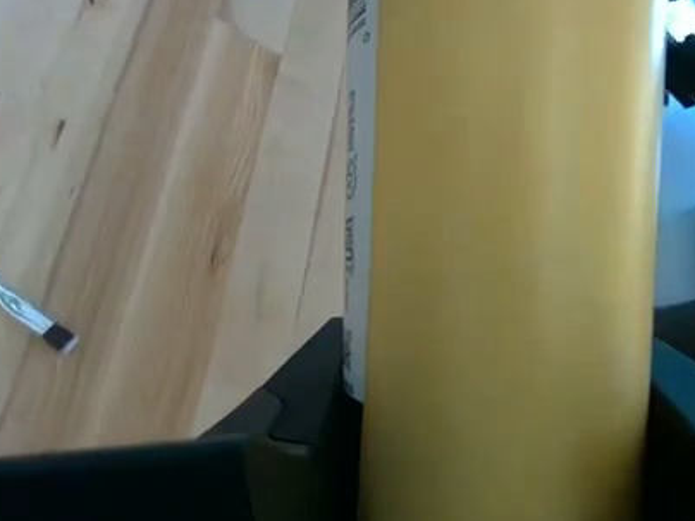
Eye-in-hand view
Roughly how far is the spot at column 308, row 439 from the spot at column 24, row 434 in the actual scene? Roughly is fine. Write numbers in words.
twenty-two centimetres

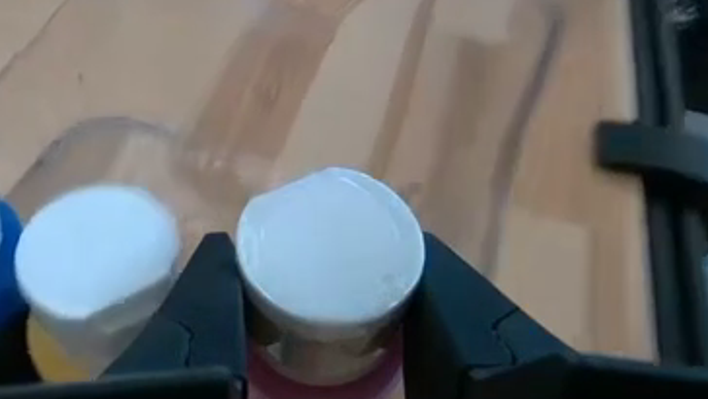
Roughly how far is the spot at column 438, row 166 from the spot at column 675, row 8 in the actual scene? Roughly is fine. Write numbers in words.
thirty-eight centimetres

